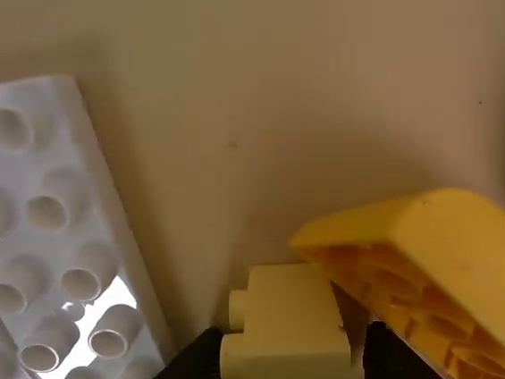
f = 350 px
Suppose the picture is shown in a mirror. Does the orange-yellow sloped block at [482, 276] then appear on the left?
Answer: Yes.
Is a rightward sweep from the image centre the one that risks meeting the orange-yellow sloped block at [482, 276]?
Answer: Yes.
